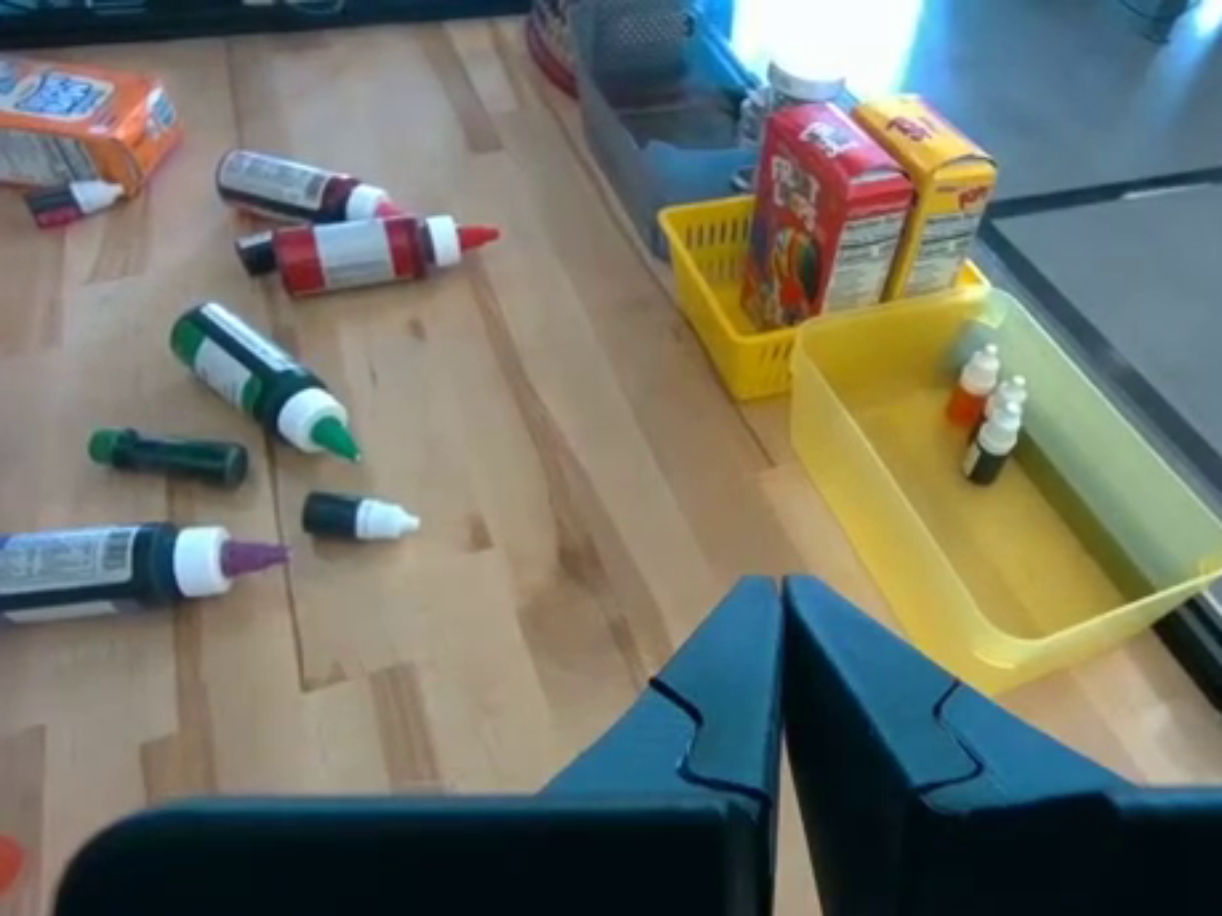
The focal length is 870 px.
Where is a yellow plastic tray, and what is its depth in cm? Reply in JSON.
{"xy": [1028, 568], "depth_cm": 41.1}
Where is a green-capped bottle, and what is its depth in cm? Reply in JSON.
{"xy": [224, 350], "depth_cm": 40.2}
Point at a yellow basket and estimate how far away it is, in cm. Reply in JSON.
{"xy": [704, 227], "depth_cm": 48.1}
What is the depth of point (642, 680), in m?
0.35
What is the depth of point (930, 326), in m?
0.45
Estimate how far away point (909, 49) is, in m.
2.69
